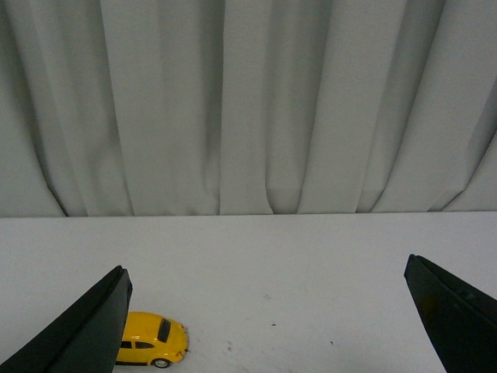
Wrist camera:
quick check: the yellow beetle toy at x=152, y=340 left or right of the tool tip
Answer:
Left.
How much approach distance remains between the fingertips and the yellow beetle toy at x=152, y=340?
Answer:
Approx. 0.141 meters.
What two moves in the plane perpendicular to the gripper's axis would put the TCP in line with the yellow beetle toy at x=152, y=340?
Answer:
0.080 meters to the left, 0.227 meters down.
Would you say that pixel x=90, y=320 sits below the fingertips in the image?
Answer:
Yes.
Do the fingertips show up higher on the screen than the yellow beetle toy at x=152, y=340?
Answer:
Yes.
